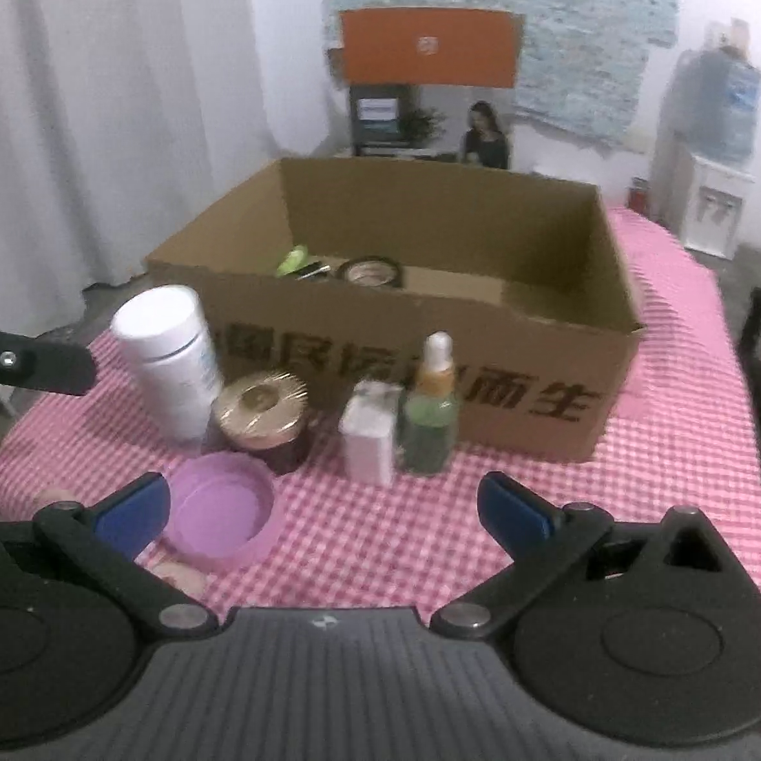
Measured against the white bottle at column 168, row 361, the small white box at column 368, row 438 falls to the right in the image.
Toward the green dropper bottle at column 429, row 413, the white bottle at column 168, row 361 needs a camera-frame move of 5.7 inches right, 1.1 inches down and 0.2 inches forward.
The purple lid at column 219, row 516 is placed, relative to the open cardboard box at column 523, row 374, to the left in this shot.
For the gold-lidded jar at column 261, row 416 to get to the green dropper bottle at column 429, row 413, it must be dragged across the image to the right.
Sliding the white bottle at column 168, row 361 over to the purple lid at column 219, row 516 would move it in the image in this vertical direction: down.
